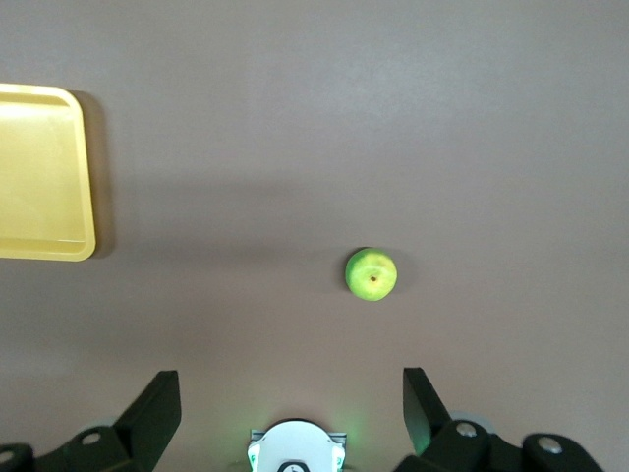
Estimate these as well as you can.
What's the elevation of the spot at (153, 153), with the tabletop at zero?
Around 0.0 cm.

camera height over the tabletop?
Around 60.4 cm.

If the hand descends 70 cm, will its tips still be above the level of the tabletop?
No.

